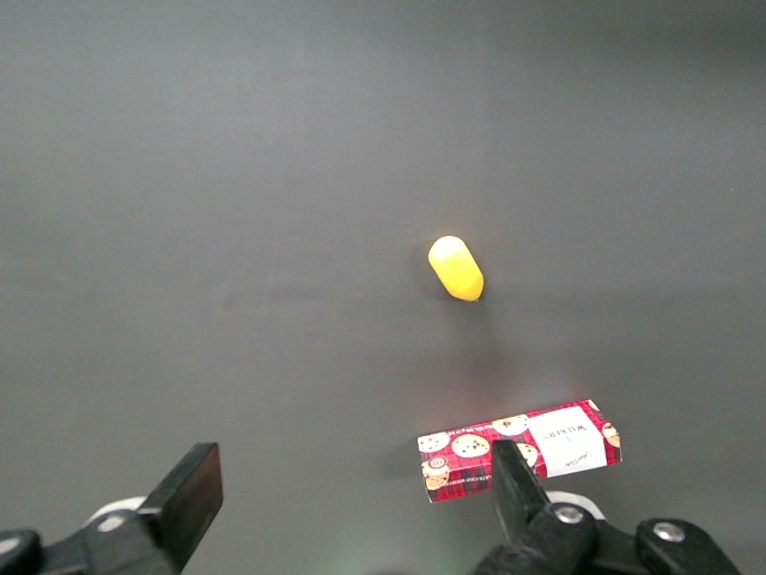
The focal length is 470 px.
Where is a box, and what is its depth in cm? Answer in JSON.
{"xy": [563, 440], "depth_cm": 57.9}
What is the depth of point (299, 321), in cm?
59.1
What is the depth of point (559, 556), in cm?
8.3
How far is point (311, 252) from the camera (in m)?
0.571
